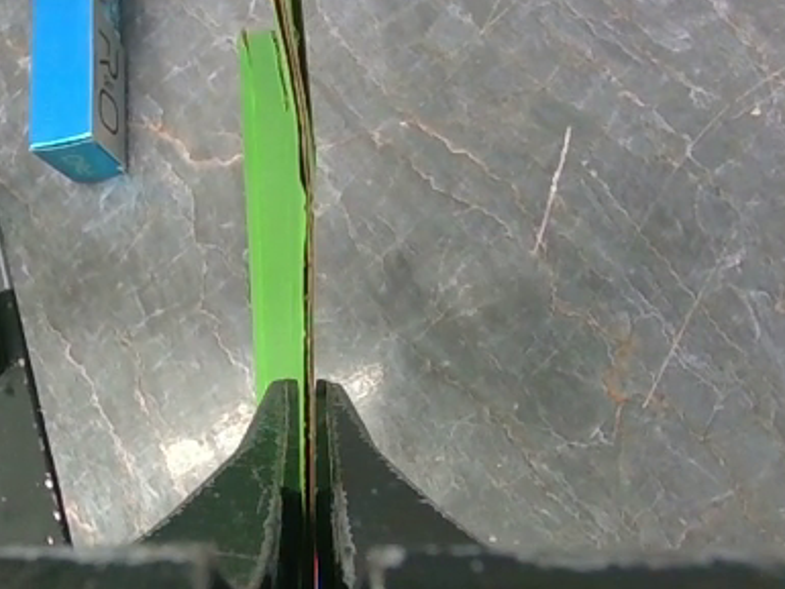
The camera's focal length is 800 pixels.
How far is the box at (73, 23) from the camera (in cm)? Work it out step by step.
Actual size ≈ 5.1 cm
Endpoints: (33, 23), (119, 23)
Size in pixels = 119 − 33 = 86 px
Depth = focal length × actual size / size in pixels = 800 × 5.1 / 86 = 47.4 cm
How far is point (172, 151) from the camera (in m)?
0.477
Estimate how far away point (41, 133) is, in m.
0.448
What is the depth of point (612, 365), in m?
0.371
